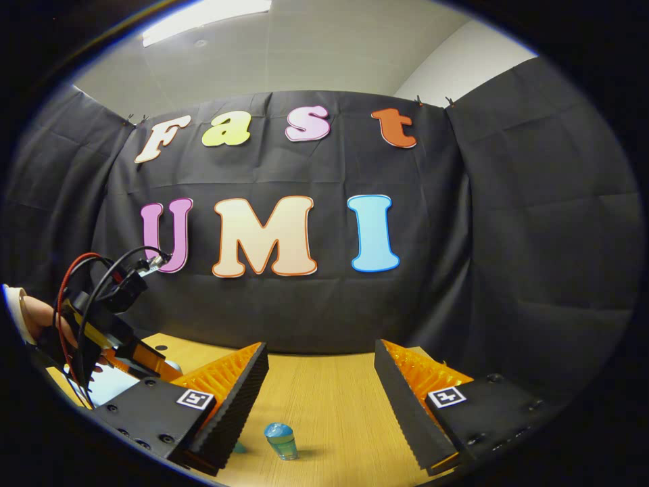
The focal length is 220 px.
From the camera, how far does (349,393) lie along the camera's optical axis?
463 mm

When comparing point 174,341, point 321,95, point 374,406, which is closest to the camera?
point 374,406

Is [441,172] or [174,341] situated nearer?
[174,341]

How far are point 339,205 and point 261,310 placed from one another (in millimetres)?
525

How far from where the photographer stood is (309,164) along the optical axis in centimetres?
85.3

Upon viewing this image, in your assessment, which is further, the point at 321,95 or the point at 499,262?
the point at 321,95

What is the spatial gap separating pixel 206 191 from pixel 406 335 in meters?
1.046

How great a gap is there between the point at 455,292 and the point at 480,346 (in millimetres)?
344

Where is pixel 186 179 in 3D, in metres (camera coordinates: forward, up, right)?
(0.763, 0.320, -0.598)

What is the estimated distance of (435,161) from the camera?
2.921 feet

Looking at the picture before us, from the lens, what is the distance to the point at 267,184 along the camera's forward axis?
0.806m

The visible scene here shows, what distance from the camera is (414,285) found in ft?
2.522

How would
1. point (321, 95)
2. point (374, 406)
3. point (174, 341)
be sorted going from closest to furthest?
1. point (374, 406)
2. point (174, 341)
3. point (321, 95)

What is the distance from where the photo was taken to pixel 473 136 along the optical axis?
804 millimetres

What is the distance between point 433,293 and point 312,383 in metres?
0.608

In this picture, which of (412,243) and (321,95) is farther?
(321,95)

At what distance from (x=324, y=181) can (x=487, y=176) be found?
77.0cm

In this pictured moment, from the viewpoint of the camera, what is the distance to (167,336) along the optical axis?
2.234ft

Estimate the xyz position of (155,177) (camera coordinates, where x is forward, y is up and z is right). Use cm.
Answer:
(75.5, 36.7, -80.5)

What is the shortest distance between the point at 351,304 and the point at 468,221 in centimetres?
69.6

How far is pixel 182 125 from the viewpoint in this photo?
33.26 inches

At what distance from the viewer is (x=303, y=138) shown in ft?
2.890

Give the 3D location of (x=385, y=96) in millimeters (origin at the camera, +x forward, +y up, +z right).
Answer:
(1006, 1037, 373)
